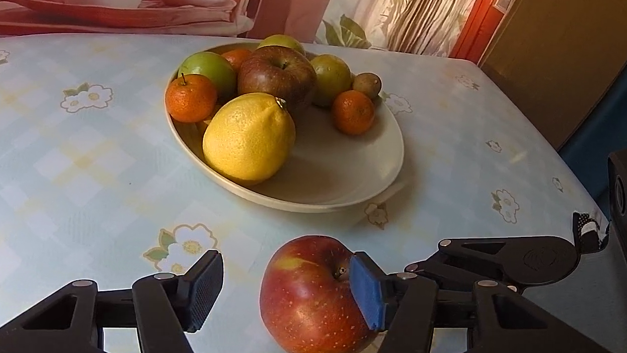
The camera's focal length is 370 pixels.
- From this photo, how wide is the lemon at (246, 137)? I need it in millimeters. Leave out the unit. Don't guess: give "n/a" if it isn't shown.
= 52
- Where in the image do you see the table, and how far from the camera (in millimeters)? Don't guess: give "n/a" if it isn't shown.
= (19, 157), 218 millimetres
- Point to a dark apple, then give the depth in millimeters. Don't guess: give "n/a" if it isn't shown.
= (278, 78), 256 millimetres
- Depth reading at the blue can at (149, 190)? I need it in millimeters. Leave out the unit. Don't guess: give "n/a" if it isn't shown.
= n/a
- Locate a red apple and estimate the distance from the camera (millimeters). Don't guess: give "n/a" if it isn't shown.
= (312, 302), 148 millimetres
